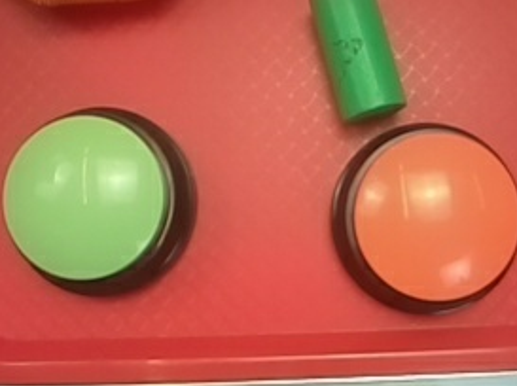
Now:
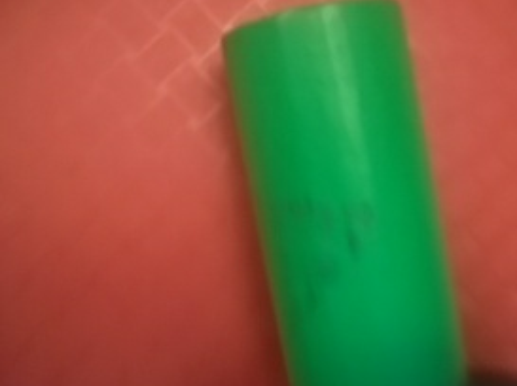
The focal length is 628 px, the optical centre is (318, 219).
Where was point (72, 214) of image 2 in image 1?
[256, 72]
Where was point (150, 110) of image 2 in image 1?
[282, 33]
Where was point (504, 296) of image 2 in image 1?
[430, 97]
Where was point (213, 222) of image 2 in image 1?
[308, 72]
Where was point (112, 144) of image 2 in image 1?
[269, 46]
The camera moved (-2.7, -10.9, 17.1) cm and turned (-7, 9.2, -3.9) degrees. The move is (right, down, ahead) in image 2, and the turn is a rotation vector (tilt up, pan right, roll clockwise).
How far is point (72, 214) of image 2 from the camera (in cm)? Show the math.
Same point in image 1: (256, 72)
Lens distortion: small
Without the rotation = (256, 72) rotated by (7, -9.2, 3.9) degrees = (161, -25)
Shift in y = -25 - 214 = -239 px
Pixels from centre = -25 - 219 = -244 px
Depth = (focal length * move down - pixels from centre * move ahead) / shift = (628 * (-10.9) - (-244) * 17.1) / (-239) = (-6845.2 - (-4172.4)) / (-239) = -2672.8 / (-239) = 11.2 cm
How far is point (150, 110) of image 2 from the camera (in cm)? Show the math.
Same point in image 1: (282, 33)
Lens distortion: small
Without the rotation = (282, 33) rotated by (7, -9.2, 3.9) degrees = (191, -65)
Shift in y = -65 - 110 = -175 px
Pixels from centre = -65 - 219 = -284 px
Depth = (focal length * move down - pixels from centre * move ahead) / shift = (628 * (-10.9) - (-284) * 17.1) / (-175) = (-6845.2 - (-4856.4)) / (-175) = -1988.8 / (-175) = 11.4 cm
